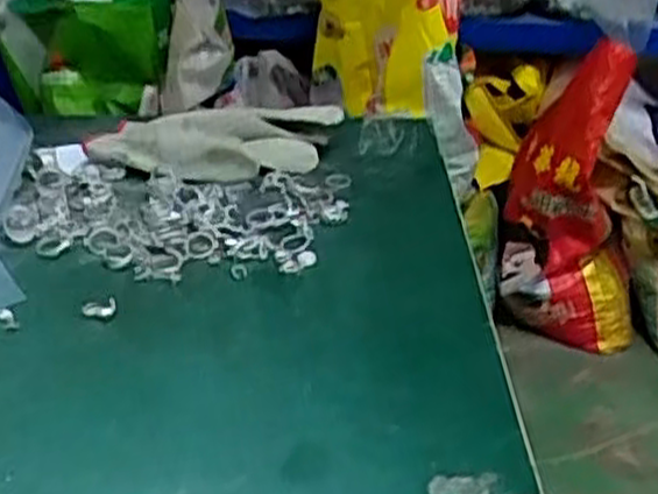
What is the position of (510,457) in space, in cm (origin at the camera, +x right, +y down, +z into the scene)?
(9.0, 10.4, 45.2)

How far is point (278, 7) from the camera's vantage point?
5.939 ft

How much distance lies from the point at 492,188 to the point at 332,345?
1.35m

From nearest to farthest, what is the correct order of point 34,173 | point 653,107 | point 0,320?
1. point 0,320
2. point 34,173
3. point 653,107

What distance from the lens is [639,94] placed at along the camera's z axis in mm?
2011

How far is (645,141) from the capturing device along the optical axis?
1971mm

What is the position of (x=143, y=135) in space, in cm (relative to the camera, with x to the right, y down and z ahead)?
(-14.6, -8.8, 71.9)

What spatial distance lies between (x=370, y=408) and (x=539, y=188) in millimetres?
1277

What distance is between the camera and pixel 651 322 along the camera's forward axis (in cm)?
182.1

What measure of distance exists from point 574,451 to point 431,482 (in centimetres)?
121.8

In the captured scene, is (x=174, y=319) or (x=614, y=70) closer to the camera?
(x=174, y=319)

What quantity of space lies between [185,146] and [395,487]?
0.37 metres

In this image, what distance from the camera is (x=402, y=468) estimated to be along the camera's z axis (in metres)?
0.45

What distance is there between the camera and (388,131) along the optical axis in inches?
32.22

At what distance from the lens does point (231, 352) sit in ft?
1.71

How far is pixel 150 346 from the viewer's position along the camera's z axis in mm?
528

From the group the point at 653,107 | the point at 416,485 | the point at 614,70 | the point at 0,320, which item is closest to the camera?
the point at 416,485

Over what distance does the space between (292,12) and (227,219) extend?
125.5 centimetres

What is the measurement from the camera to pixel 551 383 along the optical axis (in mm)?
1723

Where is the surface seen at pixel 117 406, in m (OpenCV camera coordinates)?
(-0.113, 0.085, 0.483)

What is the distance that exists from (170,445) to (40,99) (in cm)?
136.2

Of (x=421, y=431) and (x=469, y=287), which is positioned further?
(x=469, y=287)
